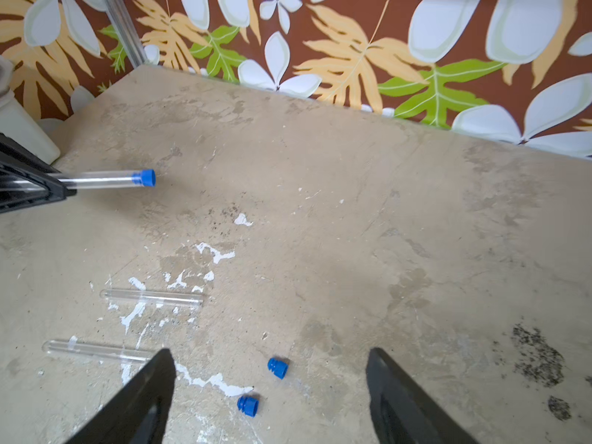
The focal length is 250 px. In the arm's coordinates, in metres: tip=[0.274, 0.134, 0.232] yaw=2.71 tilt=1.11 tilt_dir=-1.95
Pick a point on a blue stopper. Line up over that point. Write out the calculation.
Blue stopper: pixel (246, 403)
Spot straight below the gripper: (289, 401)
Error right in the picture ≈ -0.045 m
Error up in the picture ≈ -0.003 m
Picture right, in the arm's axes = (cos(yaw), sin(yaw)) = (cos(2.71), sin(2.71)) = (-0.908, 0.418)
Picture up, in the arm's axes = (-sin(yaw), cos(yaw)) = (-0.418, -0.908)
Move = error right × picture right + error up × picture up = -0.045 × (-0.908, 0.418) + (-0.003) × (-0.418, -0.908) = (0.042, -0.016) m
Target = tip + move = (0.274, 0.134) + (0.042, -0.016) = (0.316, 0.118) m
Distance to move = √(0.042² + (-0.016)²) = 0.045 m
Lined up already (within 0.02 m)? 0.045 ≥ 0.02, so no
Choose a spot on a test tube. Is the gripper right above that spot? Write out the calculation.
Test tube: pixel (145, 296)
Spot straight below the gripper: (289, 401)
Error right in the picture ≈ -0.195 m
Error up in the picture ≈ 0.110 m
Picture right, in the arm's axes = (cos(yaw), sin(yaw)) = (cos(2.71), sin(2.71)) = (-0.908, 0.418)
Picture up, in the arm's axes = (-sin(yaw), cos(yaw)) = (-0.418, -0.908)
Move = error right × picture right + error up × picture up = -0.195 × (-0.908, 0.418) + 0.110 × (-0.418, -0.908) = (0.131, -0.181) m
Target = tip + move = (0.274, 0.134) + (0.131, -0.181) = (0.405, -0.047) m
Distance to move = √(0.131² + (-0.181)²) = 0.223 m
Lined up (within 0.02 m)? 0.223 ≥ 0.02, so no
